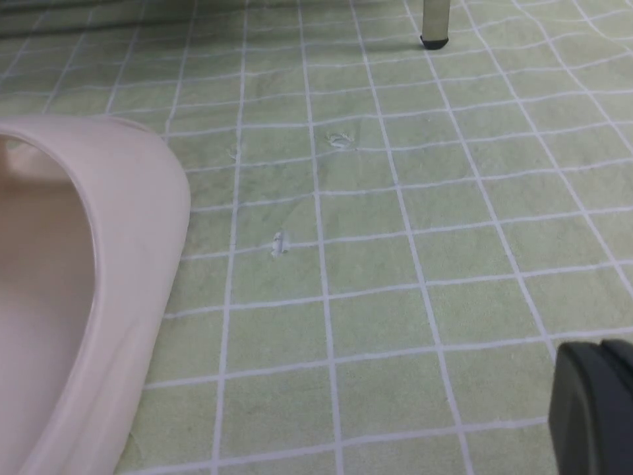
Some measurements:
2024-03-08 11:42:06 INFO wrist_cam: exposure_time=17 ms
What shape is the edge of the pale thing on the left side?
Smooth and curved

What's the camera depth reading for the spot at (22, 278)?
Depth: 30.3 cm.

Could you estimate how far the rack leg at (435, 27) is from the camera?
Somewhere near 48.1 cm.

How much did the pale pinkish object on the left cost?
The photo can't tell me what it cost.

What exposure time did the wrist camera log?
The log gives an exposure time of 17 ms.

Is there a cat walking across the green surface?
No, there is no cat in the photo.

